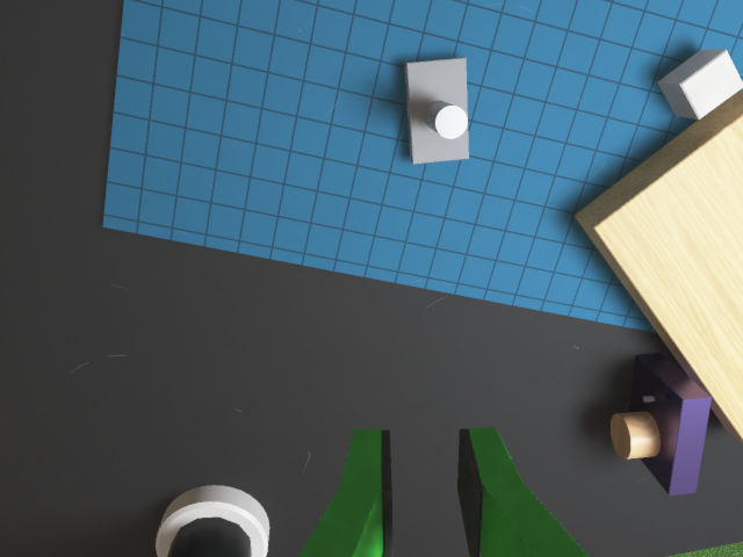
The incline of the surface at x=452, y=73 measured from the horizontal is 0 deg.
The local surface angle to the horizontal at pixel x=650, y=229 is 0 deg.
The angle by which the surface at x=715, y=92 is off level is 0 deg.
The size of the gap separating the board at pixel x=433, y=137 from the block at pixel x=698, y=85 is 13 centimetres.
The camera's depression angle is 69 deg.
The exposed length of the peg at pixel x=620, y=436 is 2 centimetres.
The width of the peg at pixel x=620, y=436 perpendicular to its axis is 3 centimetres.
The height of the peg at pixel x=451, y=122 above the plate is 4 centimetres.
